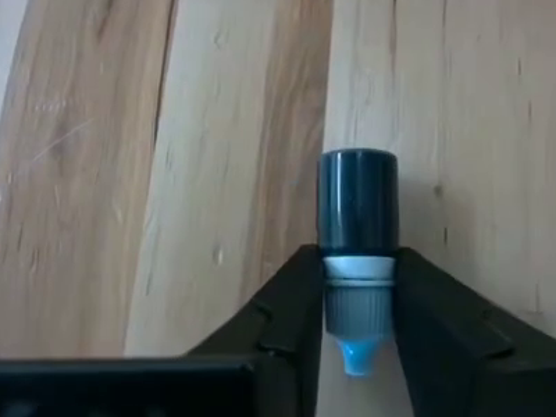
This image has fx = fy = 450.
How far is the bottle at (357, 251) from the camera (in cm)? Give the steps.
Real size ≈ 5.0 cm
Edges: (357, 149), (357, 375)
Size in the image = 375 − 149 = 226 px
Depth = focal length × real size / size in the image = 450 × 5.0 / 226 = 10.0 cm
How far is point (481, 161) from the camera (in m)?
0.117
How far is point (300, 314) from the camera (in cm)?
7.2
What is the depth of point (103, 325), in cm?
10.9
